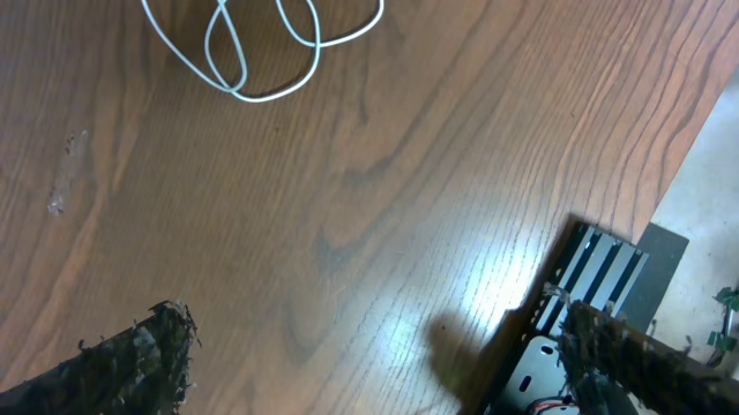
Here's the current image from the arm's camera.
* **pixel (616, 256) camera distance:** 12.9 in
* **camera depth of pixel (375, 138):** 13.0 in
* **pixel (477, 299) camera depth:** 13.6 in
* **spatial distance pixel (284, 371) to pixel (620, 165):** 14.3 in
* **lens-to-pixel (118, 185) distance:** 13.2 in
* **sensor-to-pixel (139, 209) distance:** 13.3 in
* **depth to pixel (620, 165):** 13.1 in
